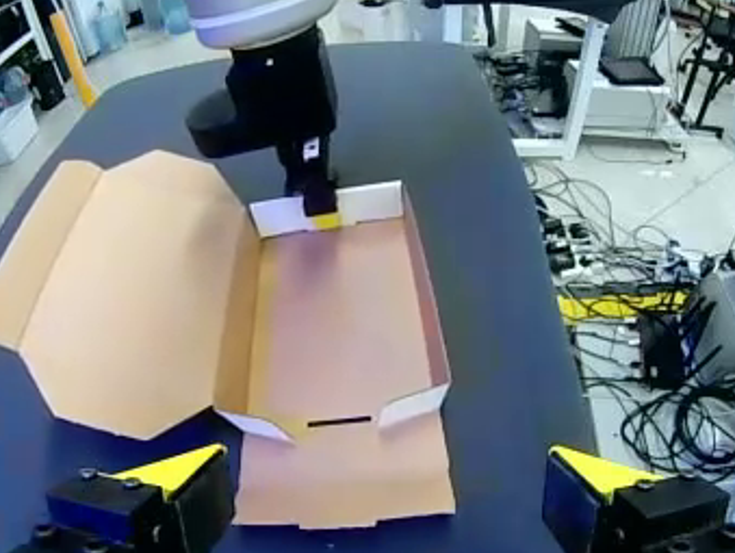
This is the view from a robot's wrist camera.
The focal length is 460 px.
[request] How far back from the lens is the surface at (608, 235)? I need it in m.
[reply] Estimated at 1.425 metres.
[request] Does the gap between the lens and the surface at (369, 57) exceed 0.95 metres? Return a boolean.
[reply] False
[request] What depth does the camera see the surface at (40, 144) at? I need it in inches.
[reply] I'd say 91.0 inches.
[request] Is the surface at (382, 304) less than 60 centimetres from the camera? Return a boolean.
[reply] True
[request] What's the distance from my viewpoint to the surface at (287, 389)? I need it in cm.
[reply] 31.9 centimetres from the camera.
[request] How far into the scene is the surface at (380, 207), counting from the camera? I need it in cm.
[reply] Somewhere near 40.2 centimetres.
